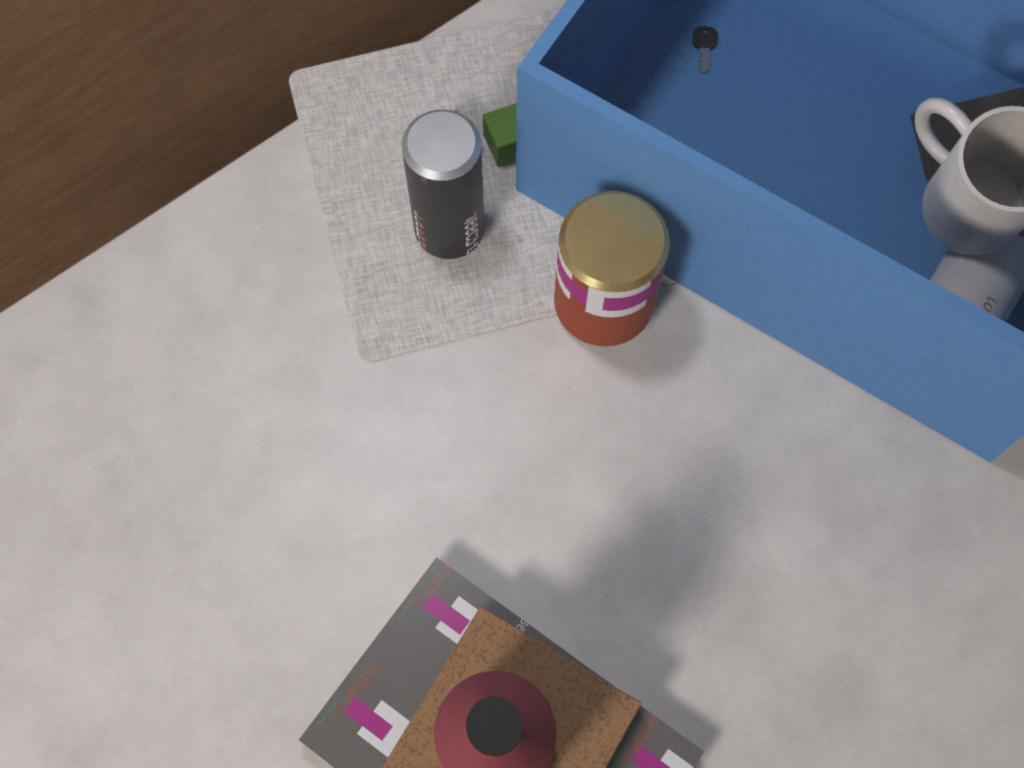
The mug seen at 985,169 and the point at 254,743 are 64.1 centimeters apart.
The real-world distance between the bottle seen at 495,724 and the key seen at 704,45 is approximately 59.3 centimeters.
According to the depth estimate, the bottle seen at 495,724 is 70.9 centimeters from the camera.
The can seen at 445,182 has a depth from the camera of 89.1 centimeters.
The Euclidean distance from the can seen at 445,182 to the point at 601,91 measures 22.1 centimeters.
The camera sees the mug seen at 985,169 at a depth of 95.3 centimeters.
